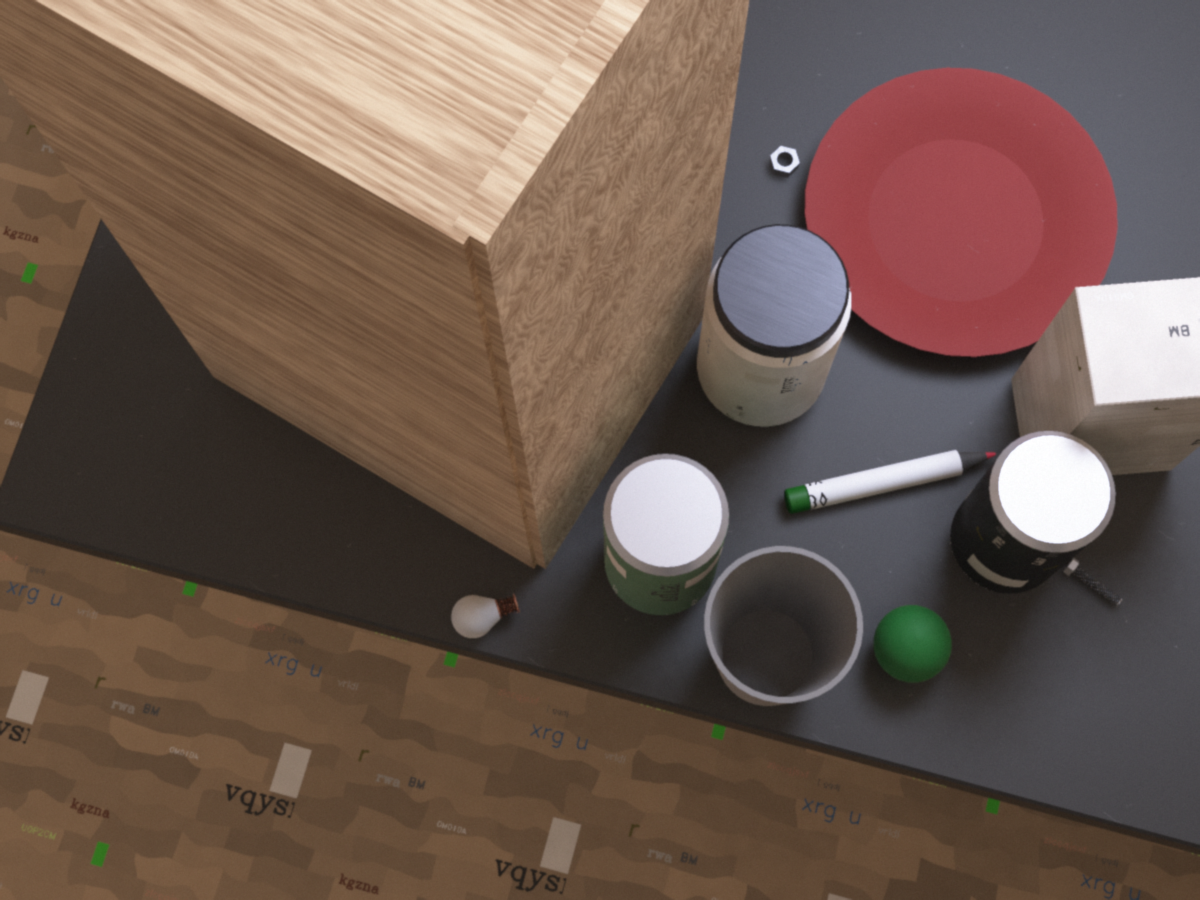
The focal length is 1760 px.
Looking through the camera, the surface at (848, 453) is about 1057 mm away.
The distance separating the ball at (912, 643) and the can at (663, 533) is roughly 167 mm.
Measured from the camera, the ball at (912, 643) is 982 mm away.
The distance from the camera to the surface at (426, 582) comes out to 1038 mm.
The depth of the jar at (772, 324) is 933 mm.
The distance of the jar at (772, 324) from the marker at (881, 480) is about 153 mm.
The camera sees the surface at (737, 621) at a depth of 1026 mm.
